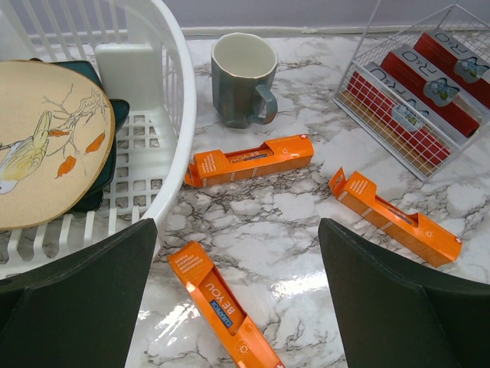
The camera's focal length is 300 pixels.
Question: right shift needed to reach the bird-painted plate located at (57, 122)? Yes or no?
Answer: no

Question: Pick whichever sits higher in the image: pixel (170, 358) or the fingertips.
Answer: the fingertips

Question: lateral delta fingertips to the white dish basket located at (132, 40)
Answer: left 0.141 m

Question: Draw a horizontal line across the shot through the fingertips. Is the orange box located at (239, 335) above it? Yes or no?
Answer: no

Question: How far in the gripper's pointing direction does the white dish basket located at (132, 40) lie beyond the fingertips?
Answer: roughly 0.309 m

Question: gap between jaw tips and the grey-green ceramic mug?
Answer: roughly 0.311 m

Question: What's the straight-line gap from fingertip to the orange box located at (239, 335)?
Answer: roughly 0.192 m

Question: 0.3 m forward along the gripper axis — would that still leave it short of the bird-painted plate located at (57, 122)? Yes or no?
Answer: no

